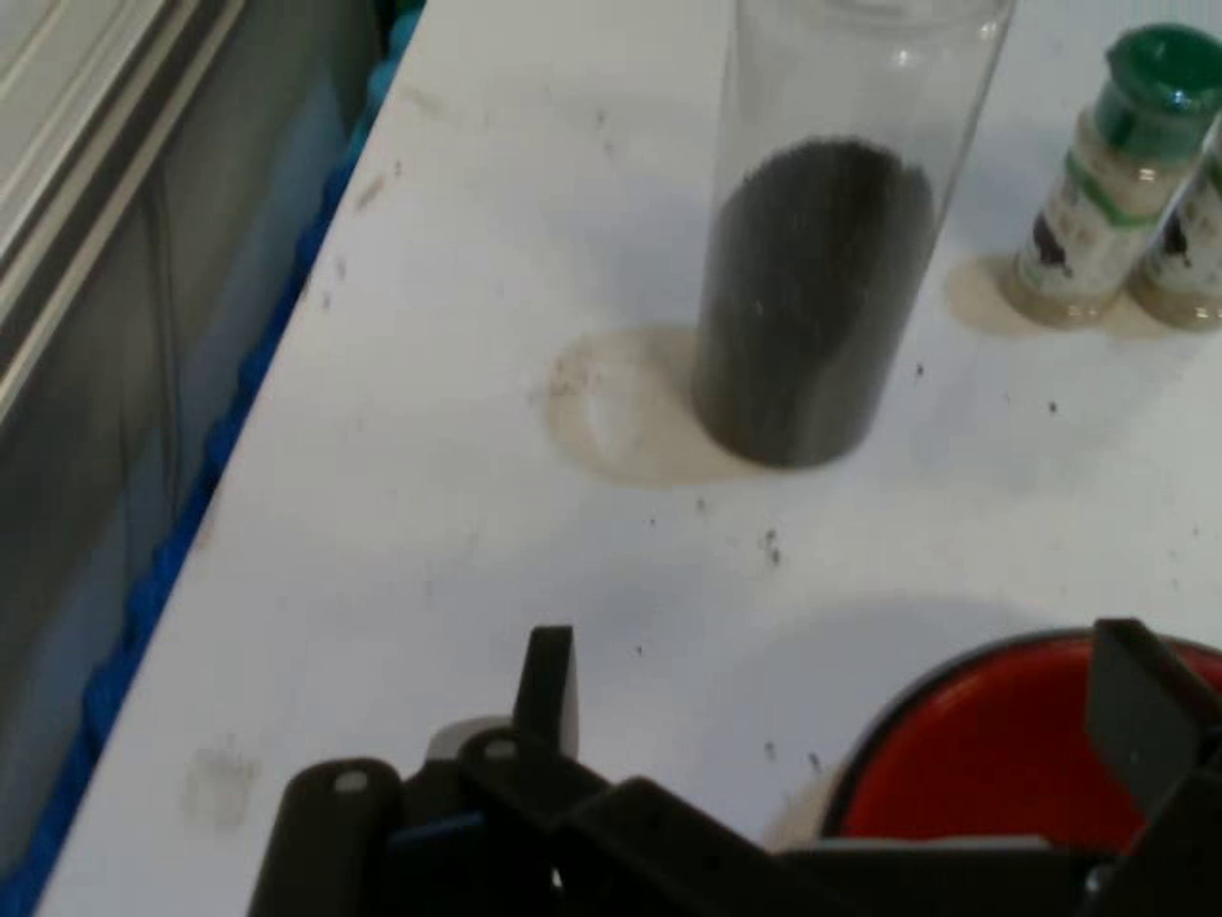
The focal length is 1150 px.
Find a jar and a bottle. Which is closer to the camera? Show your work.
Jar: at (850, 104), depth: about 27.1 cm
Bottle: at (1138, 142), depth: about 35.0 cm
Compare the depths: 27.1 < 35.0
Closer to the camera: jar
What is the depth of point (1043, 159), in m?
0.466
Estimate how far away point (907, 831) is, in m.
0.283
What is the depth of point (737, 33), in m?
0.281
